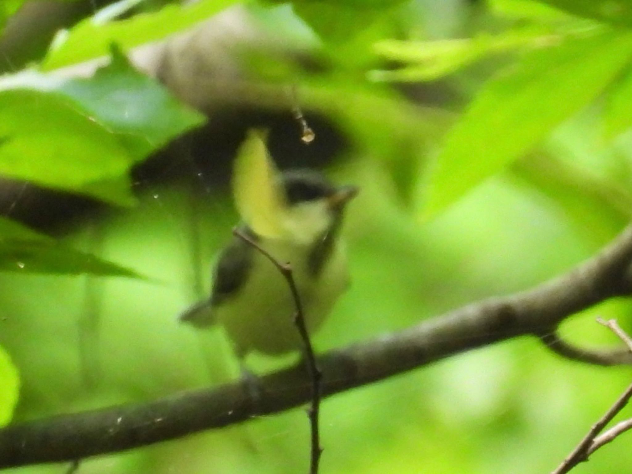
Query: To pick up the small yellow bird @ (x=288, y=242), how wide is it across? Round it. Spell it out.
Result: five centimetres
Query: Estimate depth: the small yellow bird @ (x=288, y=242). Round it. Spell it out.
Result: forty-one centimetres
